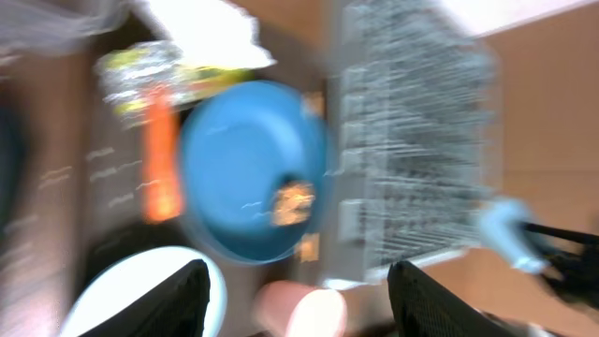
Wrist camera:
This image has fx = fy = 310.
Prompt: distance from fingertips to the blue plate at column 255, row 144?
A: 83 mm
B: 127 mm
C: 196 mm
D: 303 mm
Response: D

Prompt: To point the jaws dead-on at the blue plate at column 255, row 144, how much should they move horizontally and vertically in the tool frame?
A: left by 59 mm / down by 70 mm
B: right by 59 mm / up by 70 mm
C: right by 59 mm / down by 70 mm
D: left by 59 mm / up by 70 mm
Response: A

